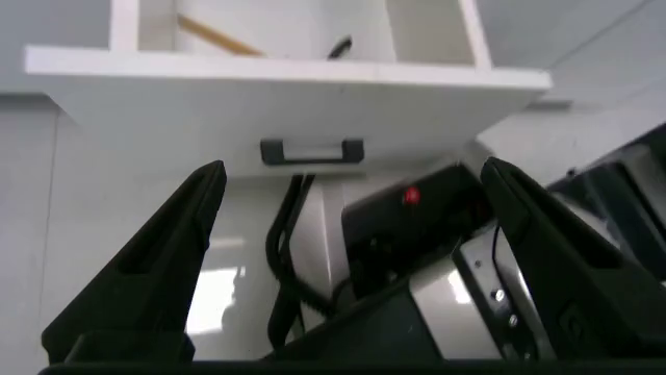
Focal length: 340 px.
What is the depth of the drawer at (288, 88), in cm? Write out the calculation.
Actual size: about 36.9 cm
Endpoints: (43, 88), (548, 88)
Size in the image = 548 - 43 = 505 px
Depth = focal length * actual size / size in the image = 340 * 36.9 / 505 = 24.8 cm
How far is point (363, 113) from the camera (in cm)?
28.7
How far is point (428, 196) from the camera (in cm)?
58.3
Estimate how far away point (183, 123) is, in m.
0.26
